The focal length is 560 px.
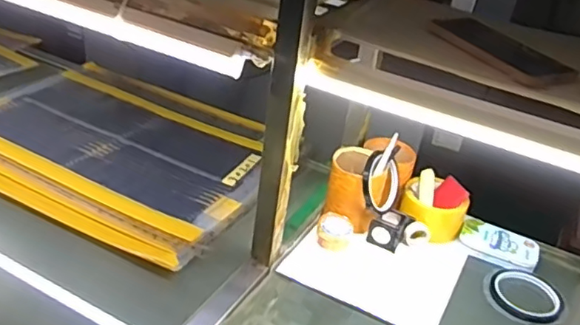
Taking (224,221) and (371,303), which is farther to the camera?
(224,221)

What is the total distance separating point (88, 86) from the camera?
45.16 inches

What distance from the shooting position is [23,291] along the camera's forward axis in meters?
0.679

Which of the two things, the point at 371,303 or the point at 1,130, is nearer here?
the point at 371,303

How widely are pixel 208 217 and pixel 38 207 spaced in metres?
0.241

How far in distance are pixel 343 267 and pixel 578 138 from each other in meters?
0.344

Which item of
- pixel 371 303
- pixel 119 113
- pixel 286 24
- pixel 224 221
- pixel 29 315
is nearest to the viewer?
pixel 286 24

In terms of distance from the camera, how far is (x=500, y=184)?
1793mm

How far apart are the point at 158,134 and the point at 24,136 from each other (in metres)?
0.224

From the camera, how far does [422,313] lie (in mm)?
715

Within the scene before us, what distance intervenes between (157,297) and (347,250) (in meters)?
0.272

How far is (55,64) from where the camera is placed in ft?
4.142

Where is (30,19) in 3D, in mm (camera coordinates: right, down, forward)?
(-1157, -639, 2519)

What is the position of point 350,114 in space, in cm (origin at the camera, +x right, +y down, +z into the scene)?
(9.9, -7.9, 92.6)

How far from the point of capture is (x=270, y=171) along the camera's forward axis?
0.677 metres

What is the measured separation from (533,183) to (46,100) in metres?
1.367

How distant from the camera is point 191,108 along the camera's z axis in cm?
114.7

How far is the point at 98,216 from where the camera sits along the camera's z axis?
0.793 meters

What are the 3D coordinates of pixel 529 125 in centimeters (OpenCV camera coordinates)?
(25.1, -3.9, 59.1)

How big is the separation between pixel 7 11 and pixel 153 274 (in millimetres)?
2161

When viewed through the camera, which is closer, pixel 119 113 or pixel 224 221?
pixel 224 221

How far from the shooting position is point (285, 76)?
61.3cm

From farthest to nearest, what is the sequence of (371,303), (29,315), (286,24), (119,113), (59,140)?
1. (119,113)
2. (59,140)
3. (371,303)
4. (29,315)
5. (286,24)
